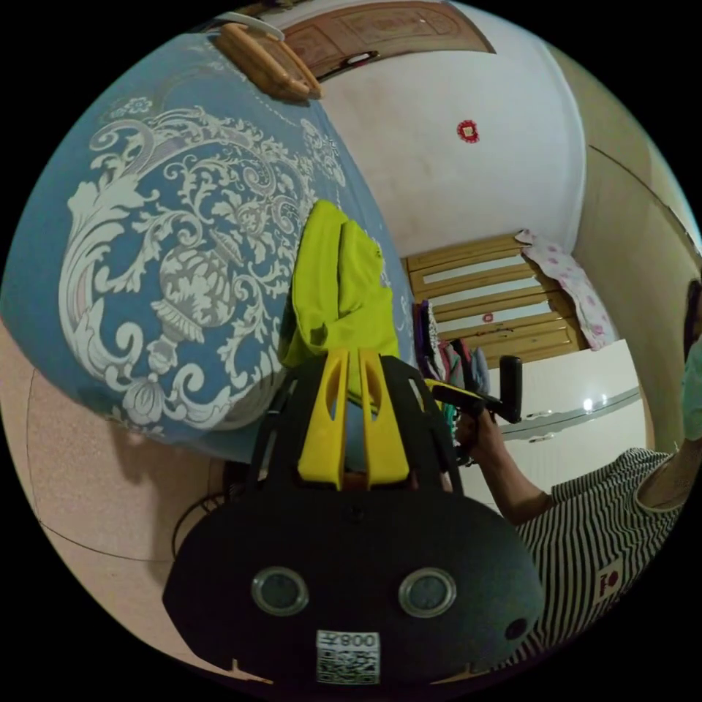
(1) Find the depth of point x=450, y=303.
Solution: I'd say 7.5 feet.
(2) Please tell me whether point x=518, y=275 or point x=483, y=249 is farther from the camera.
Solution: My answer is point x=483, y=249.
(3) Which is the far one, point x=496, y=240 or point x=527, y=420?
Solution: It would be point x=496, y=240.
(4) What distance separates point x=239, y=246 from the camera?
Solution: 0.6 feet, roughly.
